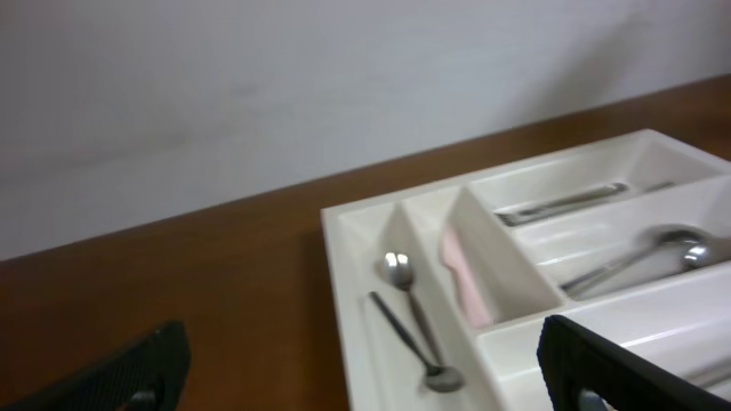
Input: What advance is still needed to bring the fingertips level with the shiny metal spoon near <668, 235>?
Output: 10 inches.
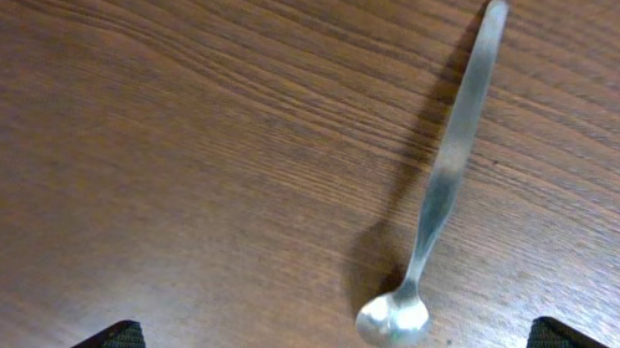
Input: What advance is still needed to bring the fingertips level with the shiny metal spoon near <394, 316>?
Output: 2 inches.
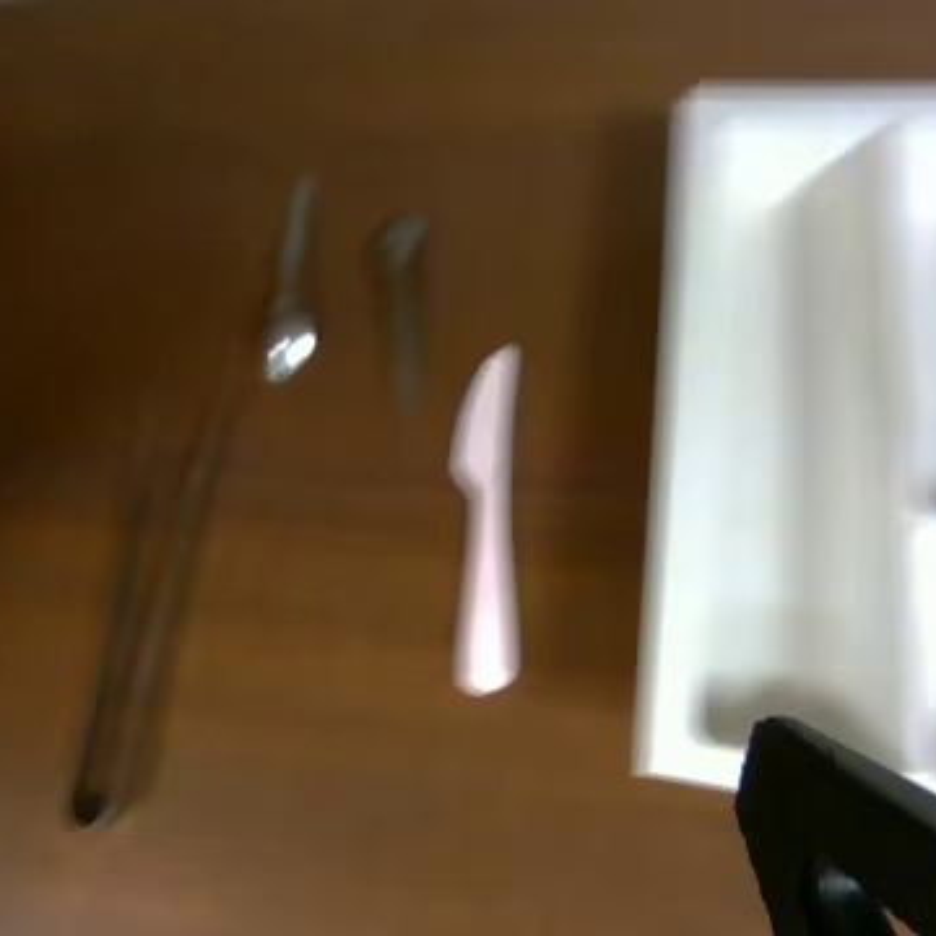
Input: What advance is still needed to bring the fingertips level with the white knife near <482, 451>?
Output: 12 inches.
